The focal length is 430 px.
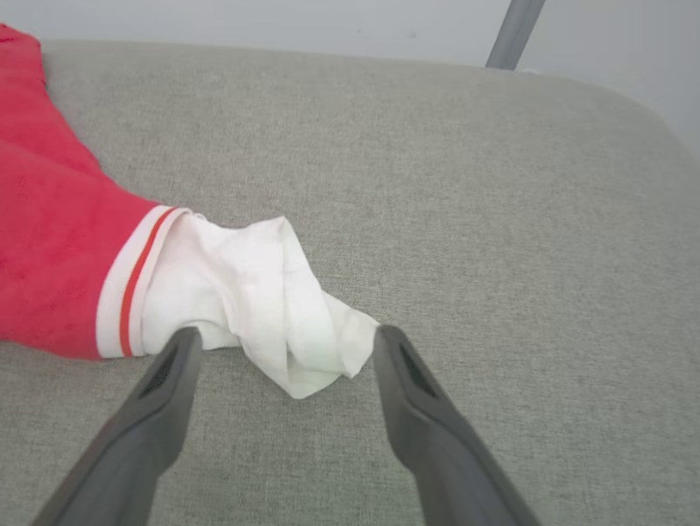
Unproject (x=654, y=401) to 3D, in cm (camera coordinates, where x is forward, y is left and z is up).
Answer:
(22.6, -14.5, -6.6)

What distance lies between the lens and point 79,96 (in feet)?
0.918

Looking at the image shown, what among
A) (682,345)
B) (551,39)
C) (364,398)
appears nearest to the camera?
(364,398)

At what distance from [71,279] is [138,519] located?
0.128m

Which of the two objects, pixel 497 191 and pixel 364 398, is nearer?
pixel 364 398

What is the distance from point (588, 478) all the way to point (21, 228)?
0.275 metres

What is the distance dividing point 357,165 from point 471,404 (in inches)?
6.16

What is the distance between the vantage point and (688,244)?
12.09 inches

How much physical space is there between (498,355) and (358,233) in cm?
9.4

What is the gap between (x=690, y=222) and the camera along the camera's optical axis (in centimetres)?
32.6

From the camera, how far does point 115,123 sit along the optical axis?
0.265 meters

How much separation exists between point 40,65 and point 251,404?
287 mm

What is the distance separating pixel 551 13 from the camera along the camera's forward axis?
0.592 meters

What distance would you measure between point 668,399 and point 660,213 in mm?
147

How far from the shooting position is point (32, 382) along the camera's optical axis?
0.168 metres

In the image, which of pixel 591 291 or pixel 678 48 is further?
pixel 678 48

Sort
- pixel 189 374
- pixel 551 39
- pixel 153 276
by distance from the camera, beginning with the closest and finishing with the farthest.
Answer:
pixel 189 374, pixel 153 276, pixel 551 39

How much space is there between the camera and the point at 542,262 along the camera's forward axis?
0.261 m

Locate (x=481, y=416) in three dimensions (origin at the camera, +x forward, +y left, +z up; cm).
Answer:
(20.4, -5.8, -6.9)

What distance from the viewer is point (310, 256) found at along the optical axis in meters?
0.230

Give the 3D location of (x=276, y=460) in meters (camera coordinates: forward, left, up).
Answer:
(0.177, 0.031, -0.083)

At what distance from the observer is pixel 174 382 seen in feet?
0.285

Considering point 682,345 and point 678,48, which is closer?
point 682,345
